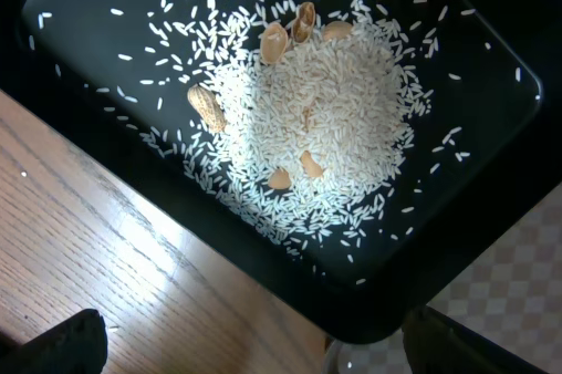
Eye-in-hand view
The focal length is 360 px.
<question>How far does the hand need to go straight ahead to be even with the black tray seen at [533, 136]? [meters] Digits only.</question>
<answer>0.121</answer>
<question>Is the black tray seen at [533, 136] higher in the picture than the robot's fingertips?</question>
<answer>yes</answer>
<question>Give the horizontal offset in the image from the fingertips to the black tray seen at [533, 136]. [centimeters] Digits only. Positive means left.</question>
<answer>-15.5</answer>
